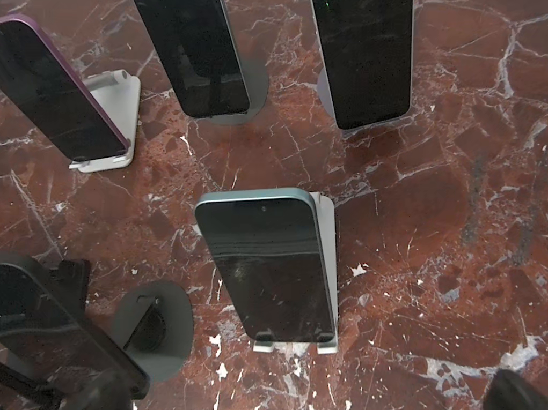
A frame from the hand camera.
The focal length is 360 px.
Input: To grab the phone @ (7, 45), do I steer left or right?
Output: left
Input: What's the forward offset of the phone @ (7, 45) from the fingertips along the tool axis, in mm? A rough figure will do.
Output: 249
